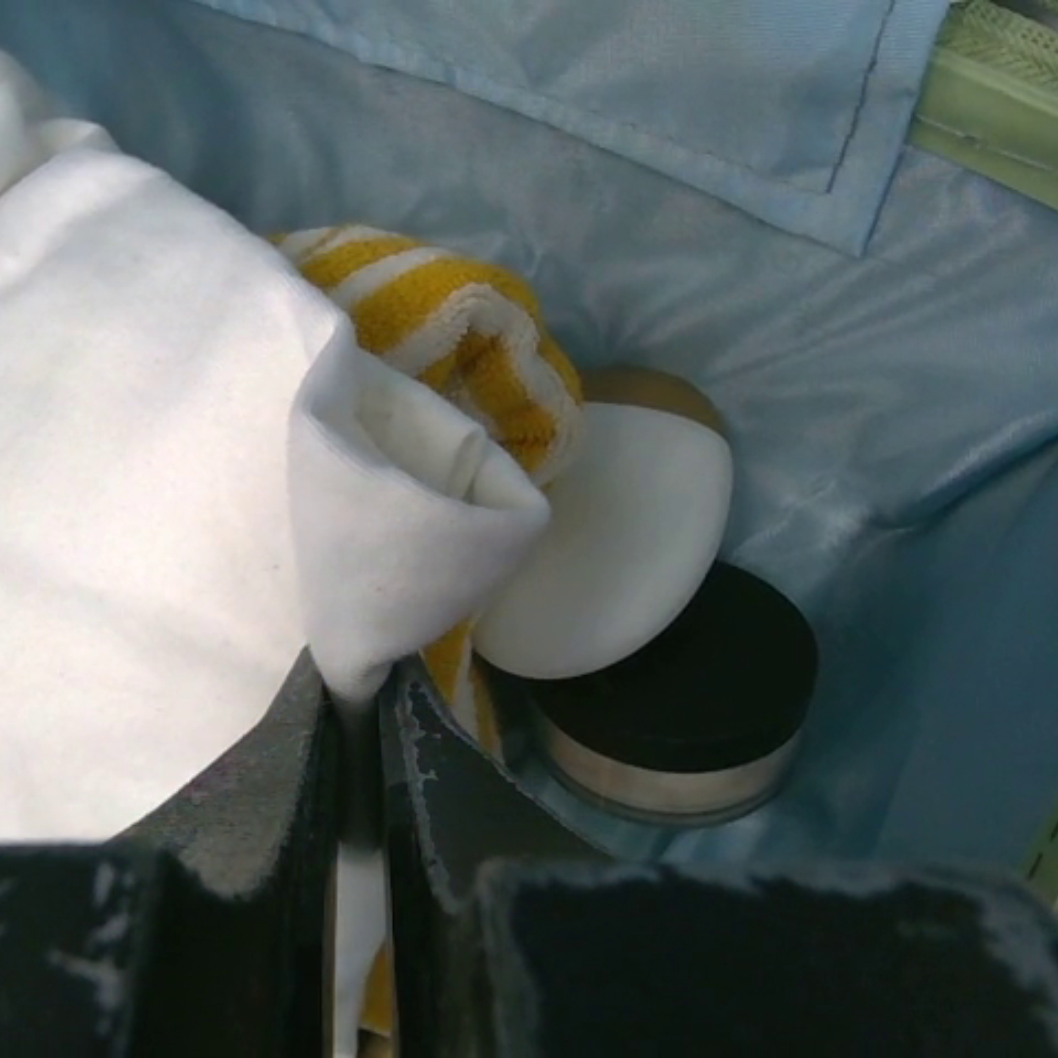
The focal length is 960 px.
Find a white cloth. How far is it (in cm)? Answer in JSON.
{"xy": [12, 578], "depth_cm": 17.0}
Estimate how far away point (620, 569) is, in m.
0.202
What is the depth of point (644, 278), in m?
0.231
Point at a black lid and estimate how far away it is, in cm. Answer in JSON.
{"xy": [686, 710], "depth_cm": 19.3}
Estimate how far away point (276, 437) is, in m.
0.147
